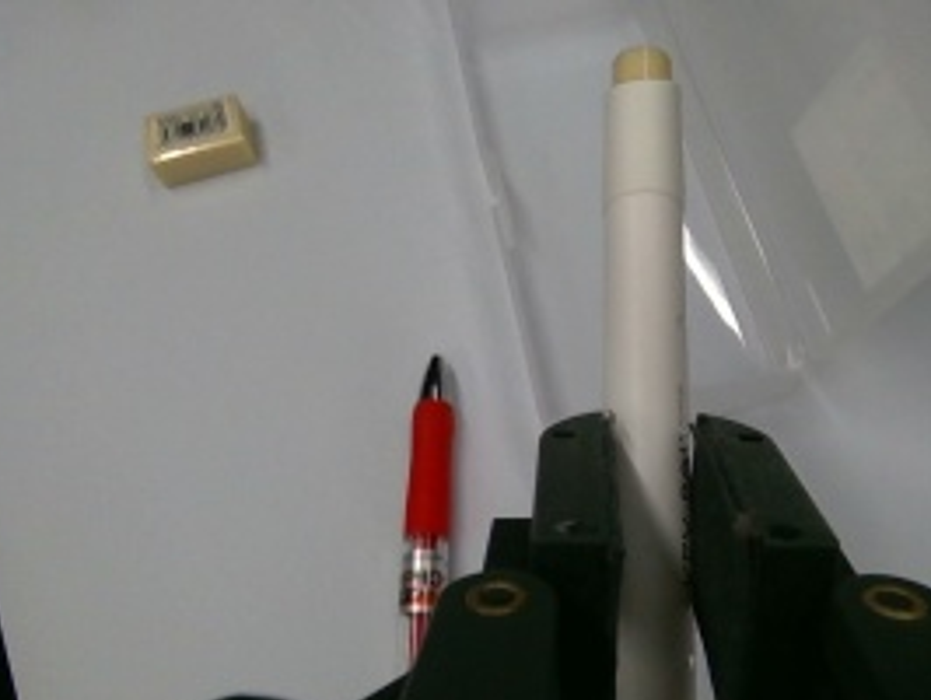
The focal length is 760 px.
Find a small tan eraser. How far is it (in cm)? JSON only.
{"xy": [201, 134], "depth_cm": 25.3}
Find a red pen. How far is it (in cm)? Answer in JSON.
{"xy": [428, 498], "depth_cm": 19.9}
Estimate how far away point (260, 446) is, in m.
0.218
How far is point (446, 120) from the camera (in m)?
0.268
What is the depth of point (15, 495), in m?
0.215
